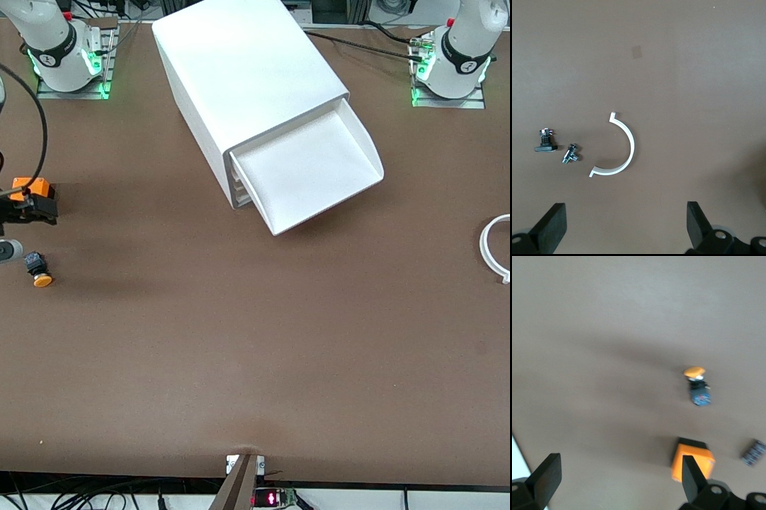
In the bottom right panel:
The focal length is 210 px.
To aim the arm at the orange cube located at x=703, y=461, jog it six inches right and six inches down.
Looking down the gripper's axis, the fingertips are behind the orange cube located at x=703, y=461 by eleven inches.
